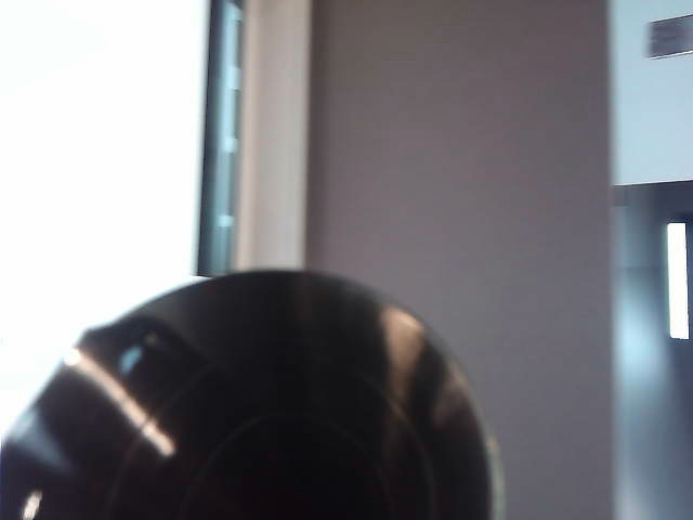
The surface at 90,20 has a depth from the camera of 33cm.
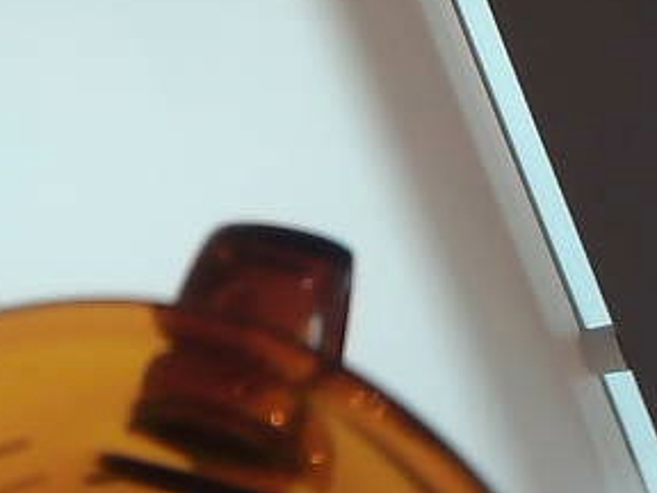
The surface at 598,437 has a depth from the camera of 53cm.
